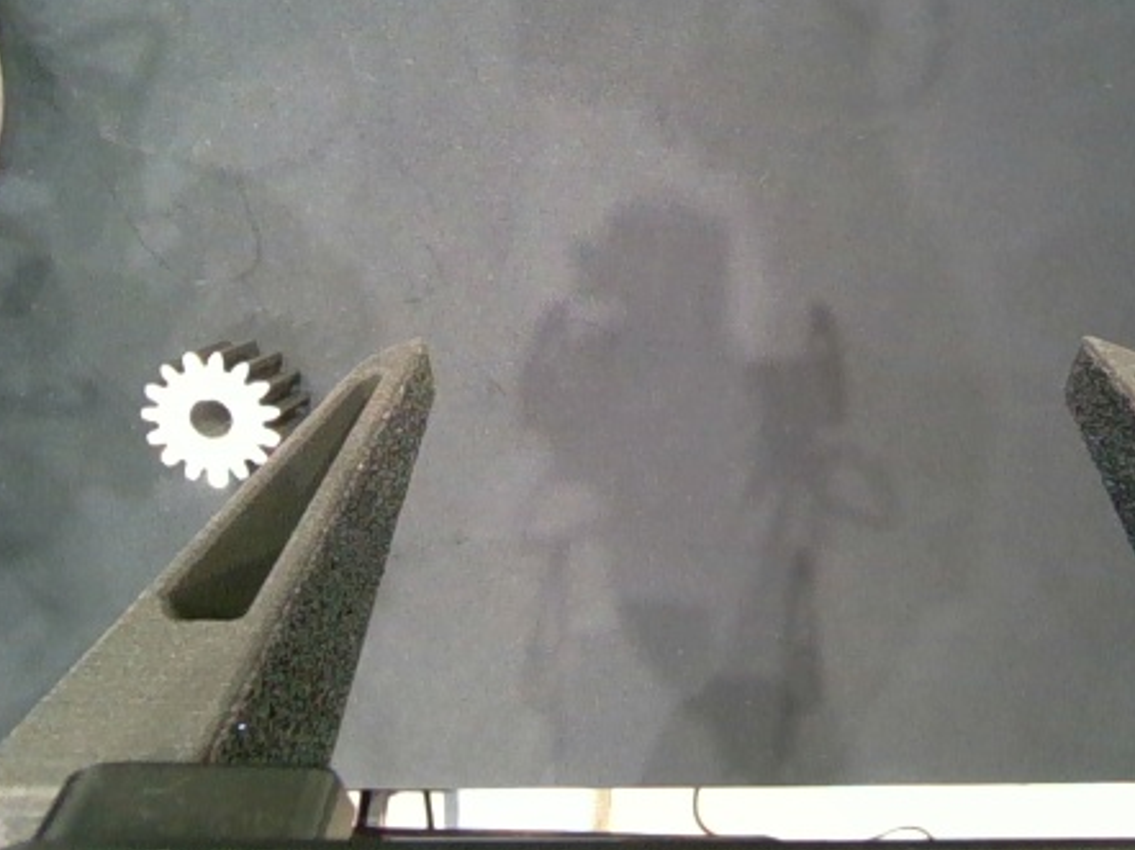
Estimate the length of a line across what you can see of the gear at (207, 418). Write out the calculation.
Real size: about 5.3 cm
Edge pixels: (167, 464), (265, 355)
Apparent size = sqrt((265 - 167)^2 + (464 - 355)^2) = 147 px
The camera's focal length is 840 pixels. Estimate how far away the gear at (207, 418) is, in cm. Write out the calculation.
Distance from the camera = focal length * real size / apparent size = 840 * 5.3 / 147 = 30.3 cm
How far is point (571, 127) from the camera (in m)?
0.317
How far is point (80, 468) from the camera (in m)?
0.337
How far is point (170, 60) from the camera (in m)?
0.304
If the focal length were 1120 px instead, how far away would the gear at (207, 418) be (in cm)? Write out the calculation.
Distance from the camera = focal length * real size / apparent size = 1120 * 5.3 / 147 = 40.4 cm
